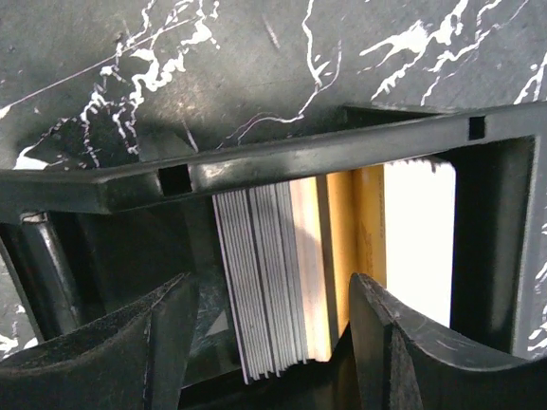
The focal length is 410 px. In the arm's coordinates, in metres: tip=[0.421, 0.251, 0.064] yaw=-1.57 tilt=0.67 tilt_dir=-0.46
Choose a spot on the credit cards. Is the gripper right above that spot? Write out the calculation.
Credit cards: pixel (297, 275)
Where the gripper would land: (265, 274)
Offset right in the picture ≈ 0.013 m
Offset up in the picture ≈ -0.002 m
Picture right, in the arm's axes = (cos(yaw), sin(yaw)) = (cos(-1.57), sin(-1.57)) = (0.001, -1.000)
Picture up, in the arm's axes = (-sin(yaw), cos(yaw)) = (1.000, 0.001)
Move = offset right × picture right + offset up × picture up = 0.013 × (0.001, -1.000) + (-0.002) × (1.000, 0.001) = (-0.002, -0.013) m
Target = tip + move = (0.421, 0.251) + (-0.002, -0.013) = (0.419, 0.238) m
Distance to move = √((-0.002)² + (-0.013)²) = 0.013 m
Lined up (within 0.02 m)? 0.013 < 0.02, so yes
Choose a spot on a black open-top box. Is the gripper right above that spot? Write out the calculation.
Black open-top box: pixel (269, 166)
Where the gripper would land: (265, 274)
Offset right in the picture ≈ -0.009 m
Offset up in the picture ≈ 0.046 m
Picture right, in the arm's axes = (cos(yaw), sin(yaw)) = (cos(-1.57), sin(-1.57)) = (0.001, -1.000)
Picture up, in the arm's axes = (-sin(yaw), cos(yaw)) = (1.000, 0.001)
Move = offset right × picture right + offset up × picture up = -0.009 × (0.001, -1.000) + 0.046 × (1.000, 0.001) = (0.046, 0.009) m
Target = tip + move = (0.421, 0.251) + (0.046, 0.009) = (0.467, 0.260) m
Distance to move = √(0.046² + 0.009²) = 0.047 m
Lined up (within 0.02 m)? 0.047 ≥ 0.02, so no
